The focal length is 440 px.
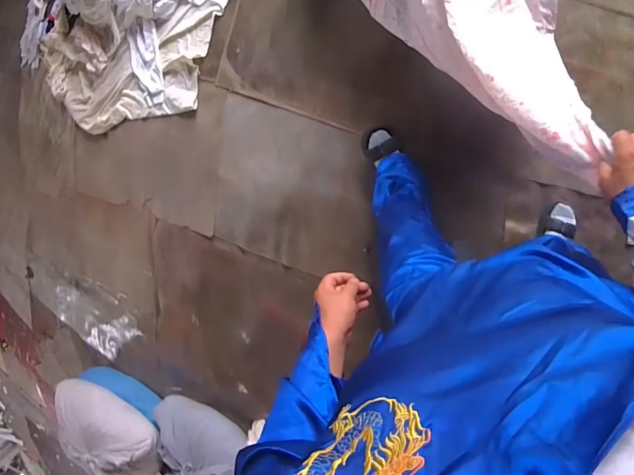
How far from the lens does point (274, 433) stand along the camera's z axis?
1.716 feet

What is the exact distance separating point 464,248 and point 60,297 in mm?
2290

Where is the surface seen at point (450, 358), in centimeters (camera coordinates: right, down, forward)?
(9.8, 9.5, 31.9)

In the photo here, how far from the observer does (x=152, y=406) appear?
2.122 metres

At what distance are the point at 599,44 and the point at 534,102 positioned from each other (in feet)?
2.139

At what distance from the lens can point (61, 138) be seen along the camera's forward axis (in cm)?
191.1

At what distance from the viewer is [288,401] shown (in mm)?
562

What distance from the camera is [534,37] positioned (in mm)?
814

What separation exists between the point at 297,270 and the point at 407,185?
1.976 feet

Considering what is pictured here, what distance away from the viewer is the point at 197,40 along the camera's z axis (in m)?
1.513

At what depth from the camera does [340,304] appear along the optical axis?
0.681m

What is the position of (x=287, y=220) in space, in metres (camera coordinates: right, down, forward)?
(-0.108, -0.061, 1.601)

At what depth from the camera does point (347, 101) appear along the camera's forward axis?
1385 mm

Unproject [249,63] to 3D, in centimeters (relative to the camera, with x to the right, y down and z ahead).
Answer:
(-26.1, -61.2, 149.2)

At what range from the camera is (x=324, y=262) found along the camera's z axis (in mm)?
1621
